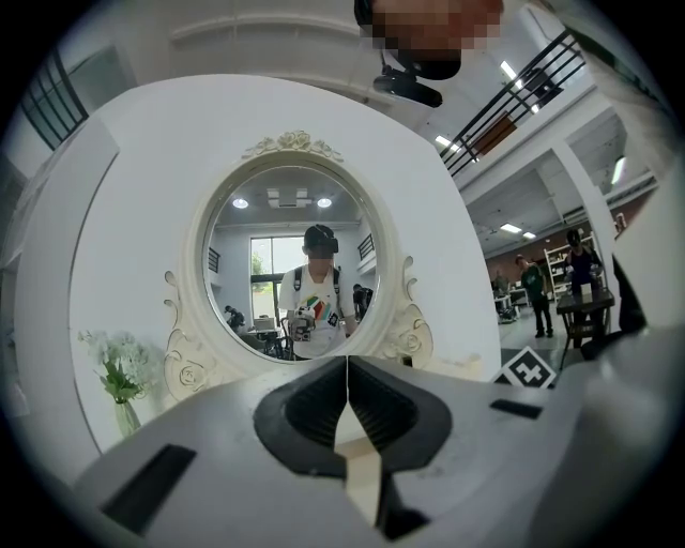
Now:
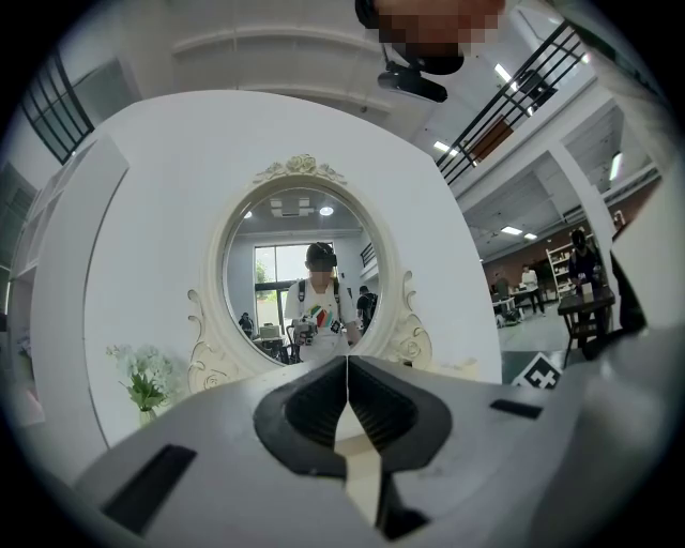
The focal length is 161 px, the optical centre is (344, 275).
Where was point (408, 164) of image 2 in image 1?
[409, 150]
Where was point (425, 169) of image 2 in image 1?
[428, 159]
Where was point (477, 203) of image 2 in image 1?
[478, 199]
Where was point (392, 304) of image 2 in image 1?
[390, 293]
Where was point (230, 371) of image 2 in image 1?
[207, 363]
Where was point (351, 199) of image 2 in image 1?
[348, 178]
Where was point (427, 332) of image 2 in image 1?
[428, 324]
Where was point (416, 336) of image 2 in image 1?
[417, 329]
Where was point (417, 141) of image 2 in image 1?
[421, 132]
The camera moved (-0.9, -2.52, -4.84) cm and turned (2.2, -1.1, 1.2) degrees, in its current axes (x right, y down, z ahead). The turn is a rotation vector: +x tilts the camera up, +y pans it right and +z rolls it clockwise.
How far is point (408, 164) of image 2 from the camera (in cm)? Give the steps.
Match in image 1: (409, 150)
Lens distortion: too large to triangulate
Depth by eye ≈ 74.9 cm
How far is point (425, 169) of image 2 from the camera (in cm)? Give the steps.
Match in image 1: (428, 159)
Lens distortion: too large to triangulate
Depth by eye ≈ 81.3 cm
